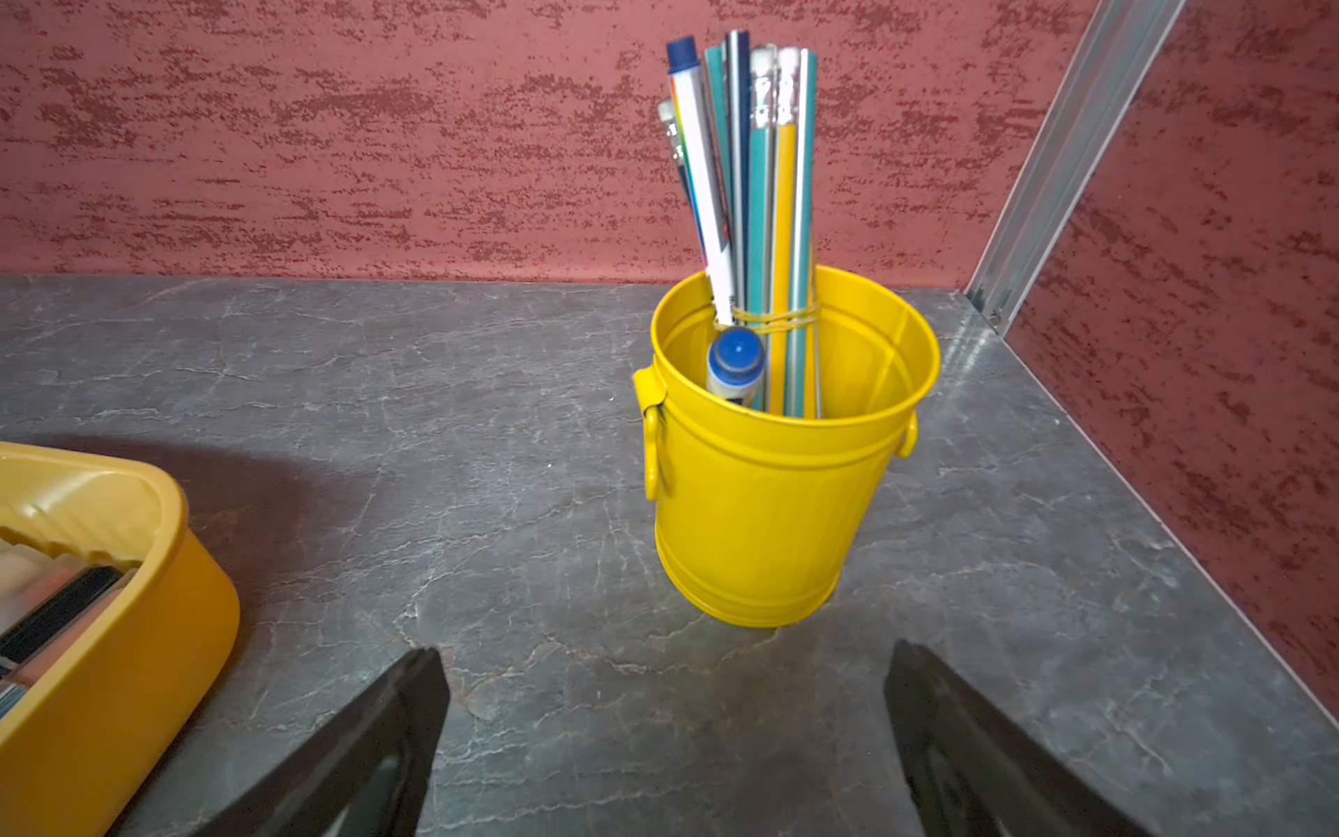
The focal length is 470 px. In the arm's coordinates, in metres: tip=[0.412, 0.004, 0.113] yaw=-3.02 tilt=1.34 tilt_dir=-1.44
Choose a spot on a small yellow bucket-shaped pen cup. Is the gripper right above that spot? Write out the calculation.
Small yellow bucket-shaped pen cup: pixel (768, 507)
Where the gripper would land: (665, 815)
Offset right in the picture ≈ 0.033 m
Offset up in the picture ≈ 0.057 m
Picture right, in the arm's axes = (cos(yaw), sin(yaw)) = (cos(-3.02), sin(-3.02)) = (-0.993, -0.121)
Picture up, in the arm's axes = (-sin(yaw), cos(yaw)) = (0.121, -0.993)
Move = offset right · picture right + offset up · picture up = 0.033 · (-0.993, -0.121) + 0.057 · (0.121, -0.993) = (-0.026, -0.061) m
New position = tip + move = (0.412, 0.004) + (-0.026, -0.061) = (0.386, -0.057) m
Length of the move = √((-0.026)² + (-0.061)²) = 0.066 m
Lined up (within 0.02 m)? 0.066 ≥ 0.02, so no
